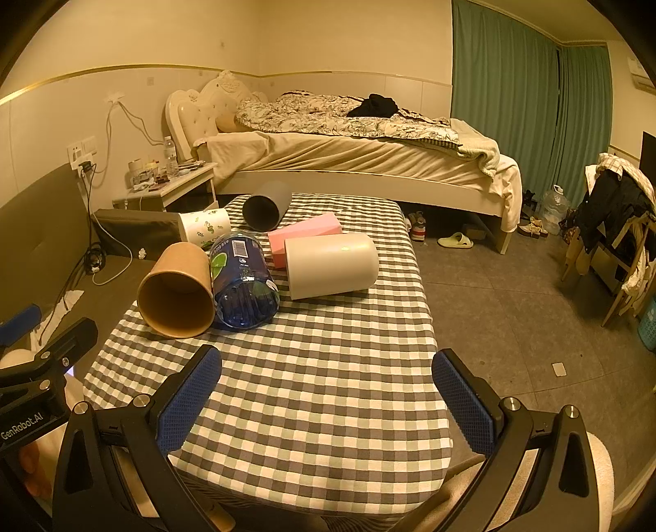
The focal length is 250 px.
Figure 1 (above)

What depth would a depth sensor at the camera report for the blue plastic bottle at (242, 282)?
approximately 227 mm
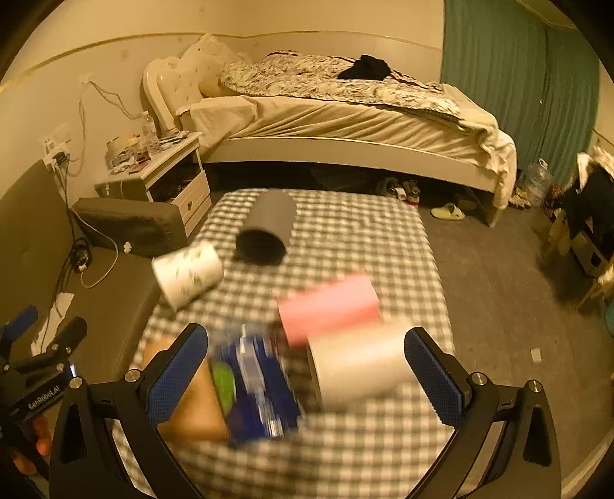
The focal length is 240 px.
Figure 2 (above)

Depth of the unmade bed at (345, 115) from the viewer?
approximately 958 mm
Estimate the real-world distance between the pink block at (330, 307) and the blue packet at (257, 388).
approximately 101 mm
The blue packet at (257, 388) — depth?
approximately 160 mm
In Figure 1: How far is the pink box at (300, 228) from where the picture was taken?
approximately 324 mm
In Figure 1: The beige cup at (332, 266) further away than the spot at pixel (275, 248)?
no
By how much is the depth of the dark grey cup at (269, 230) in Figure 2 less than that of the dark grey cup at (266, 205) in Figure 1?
156 mm
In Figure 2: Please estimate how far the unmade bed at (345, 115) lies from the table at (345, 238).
approximately 879 mm
